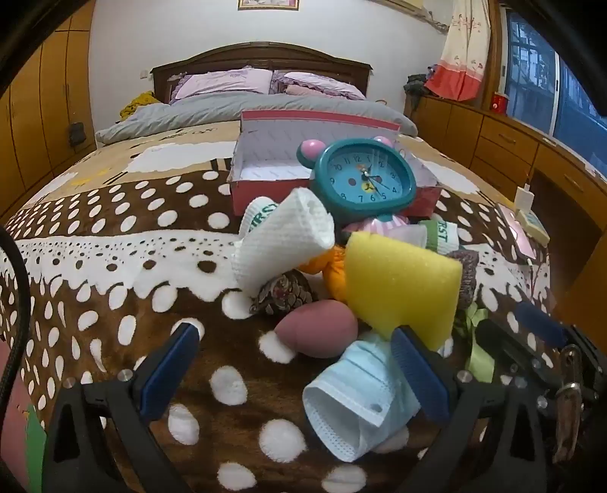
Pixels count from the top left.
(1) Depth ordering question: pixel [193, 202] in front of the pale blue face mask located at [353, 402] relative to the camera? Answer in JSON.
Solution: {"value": false}
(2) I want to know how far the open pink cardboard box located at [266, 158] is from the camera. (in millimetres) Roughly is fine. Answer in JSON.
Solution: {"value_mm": 372}
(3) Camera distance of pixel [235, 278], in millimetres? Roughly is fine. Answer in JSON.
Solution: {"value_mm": 193}
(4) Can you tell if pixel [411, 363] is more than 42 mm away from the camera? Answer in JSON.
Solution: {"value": true}
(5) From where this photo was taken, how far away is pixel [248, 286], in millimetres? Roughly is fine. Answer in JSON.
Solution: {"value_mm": 172}
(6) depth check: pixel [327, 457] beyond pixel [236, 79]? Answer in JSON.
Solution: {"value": false}
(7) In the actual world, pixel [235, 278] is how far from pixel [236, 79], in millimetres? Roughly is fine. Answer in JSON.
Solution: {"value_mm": 1635}
